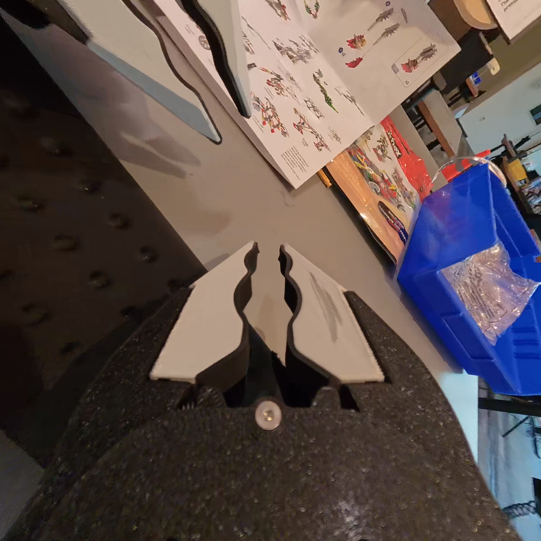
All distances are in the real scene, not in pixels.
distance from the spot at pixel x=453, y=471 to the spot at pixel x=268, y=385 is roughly 10 centimeters
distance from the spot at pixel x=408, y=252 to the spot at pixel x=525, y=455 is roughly 348 centimeters
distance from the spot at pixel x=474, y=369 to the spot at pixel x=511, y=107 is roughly 755 centimeters
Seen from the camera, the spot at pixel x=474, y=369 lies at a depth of 30 centimeters.
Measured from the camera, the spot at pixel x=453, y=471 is 5 centimeters away.
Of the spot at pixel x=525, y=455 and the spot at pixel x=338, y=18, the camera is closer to the spot at pixel x=338, y=18.
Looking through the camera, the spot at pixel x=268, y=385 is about 14 centimeters away.
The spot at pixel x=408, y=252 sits 32 centimeters from the camera.
